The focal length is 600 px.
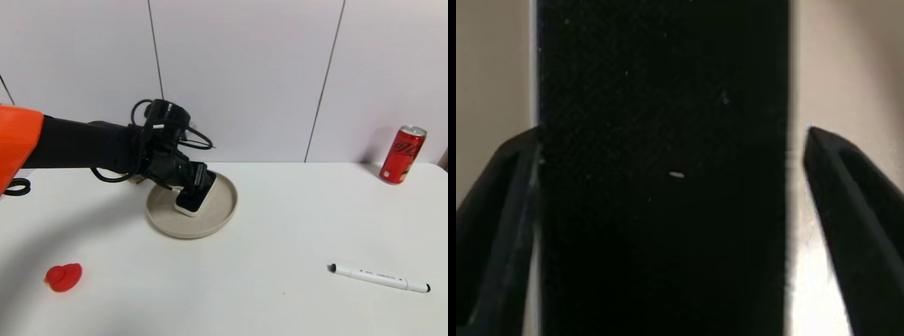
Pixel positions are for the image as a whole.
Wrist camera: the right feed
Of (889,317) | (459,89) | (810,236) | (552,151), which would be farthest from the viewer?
(810,236)

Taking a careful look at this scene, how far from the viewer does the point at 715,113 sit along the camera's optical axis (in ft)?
0.373

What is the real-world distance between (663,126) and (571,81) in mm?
19

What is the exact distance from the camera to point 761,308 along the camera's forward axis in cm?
11.7

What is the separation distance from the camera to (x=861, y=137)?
198 millimetres

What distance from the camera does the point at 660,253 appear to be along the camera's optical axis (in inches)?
4.43

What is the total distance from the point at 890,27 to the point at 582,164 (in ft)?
0.394

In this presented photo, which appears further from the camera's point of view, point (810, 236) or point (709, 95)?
point (810, 236)

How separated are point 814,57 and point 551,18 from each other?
0.111 metres

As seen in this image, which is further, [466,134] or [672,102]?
[466,134]

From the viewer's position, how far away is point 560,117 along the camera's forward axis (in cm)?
10.8

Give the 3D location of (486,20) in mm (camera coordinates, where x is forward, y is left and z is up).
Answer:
(174, 58, 45)

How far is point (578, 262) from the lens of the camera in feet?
0.359

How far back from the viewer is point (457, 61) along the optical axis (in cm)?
17.3

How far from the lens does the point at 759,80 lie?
116 mm

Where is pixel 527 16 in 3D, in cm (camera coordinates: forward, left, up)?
(17.7, 4.7, 4.6)

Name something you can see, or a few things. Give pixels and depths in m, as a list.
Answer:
- block (664, 58): 0.111 m

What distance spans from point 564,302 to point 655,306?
1.7 cm
